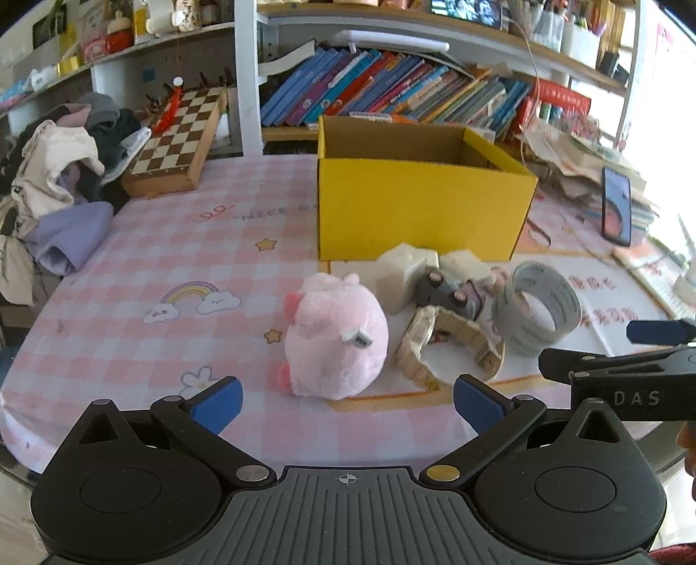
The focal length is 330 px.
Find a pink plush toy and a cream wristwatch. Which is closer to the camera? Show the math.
Pink plush toy: at (337, 335), depth ≈ 18.7 cm
Cream wristwatch: at (448, 348), depth ≈ 27.3 cm
Compare the depths: 18.7 < 27.3
Closer: pink plush toy
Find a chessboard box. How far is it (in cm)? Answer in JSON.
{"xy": [179, 139], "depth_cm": 47.9}
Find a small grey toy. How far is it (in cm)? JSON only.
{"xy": [444, 294], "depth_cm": 26.9}
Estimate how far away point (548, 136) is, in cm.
59.5
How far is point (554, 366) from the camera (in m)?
0.151
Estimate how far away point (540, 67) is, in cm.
67.9
